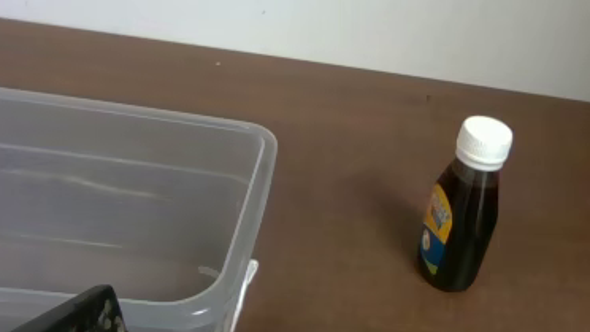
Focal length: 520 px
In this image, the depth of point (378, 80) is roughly 61 centimeters.
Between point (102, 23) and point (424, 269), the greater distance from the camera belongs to point (102, 23).
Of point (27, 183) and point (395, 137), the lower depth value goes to point (27, 183).
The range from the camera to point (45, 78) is 53 centimeters.
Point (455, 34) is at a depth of 60 centimeters.
